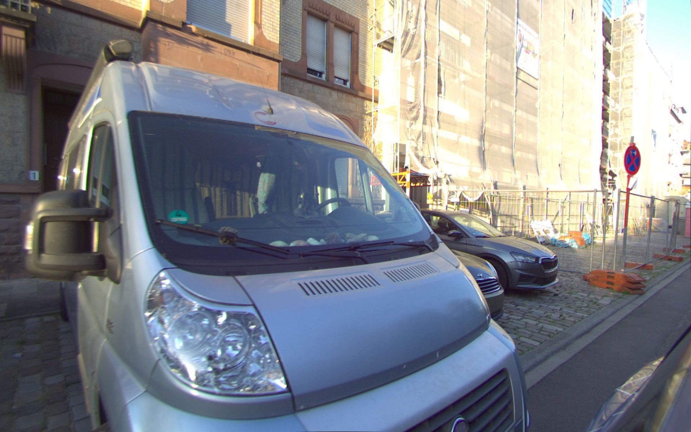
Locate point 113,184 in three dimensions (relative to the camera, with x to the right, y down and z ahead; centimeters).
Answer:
(-146, -17, 229)

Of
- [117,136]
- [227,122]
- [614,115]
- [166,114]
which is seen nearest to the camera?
[166,114]

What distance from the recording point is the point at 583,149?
68.2ft

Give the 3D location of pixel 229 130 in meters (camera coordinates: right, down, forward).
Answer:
(-0.66, -0.46, 2.12)

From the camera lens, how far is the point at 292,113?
254 cm

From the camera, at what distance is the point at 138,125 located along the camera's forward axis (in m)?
1.74

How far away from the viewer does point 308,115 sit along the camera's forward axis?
2608 millimetres

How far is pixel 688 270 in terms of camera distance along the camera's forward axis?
31.0ft

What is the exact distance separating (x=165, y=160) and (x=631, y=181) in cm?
2970

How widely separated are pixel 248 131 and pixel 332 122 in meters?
0.79

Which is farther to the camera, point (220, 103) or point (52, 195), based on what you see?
point (220, 103)

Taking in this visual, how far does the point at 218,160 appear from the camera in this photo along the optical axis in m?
4.17

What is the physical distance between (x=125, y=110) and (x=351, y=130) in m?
1.83

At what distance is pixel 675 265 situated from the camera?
10.3m

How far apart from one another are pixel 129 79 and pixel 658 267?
12869mm

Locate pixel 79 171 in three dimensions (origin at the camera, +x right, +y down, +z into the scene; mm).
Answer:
(-2306, -338, 3151)

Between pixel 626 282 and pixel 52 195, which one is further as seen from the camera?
pixel 626 282

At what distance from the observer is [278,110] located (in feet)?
8.06

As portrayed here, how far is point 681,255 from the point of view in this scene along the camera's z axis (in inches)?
469

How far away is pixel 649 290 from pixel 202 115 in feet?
28.4

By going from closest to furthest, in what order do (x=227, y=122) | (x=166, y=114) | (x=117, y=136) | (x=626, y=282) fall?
(x=166, y=114), (x=227, y=122), (x=117, y=136), (x=626, y=282)

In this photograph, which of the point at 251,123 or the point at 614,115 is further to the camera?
the point at 614,115

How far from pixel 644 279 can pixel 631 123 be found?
24.8 metres
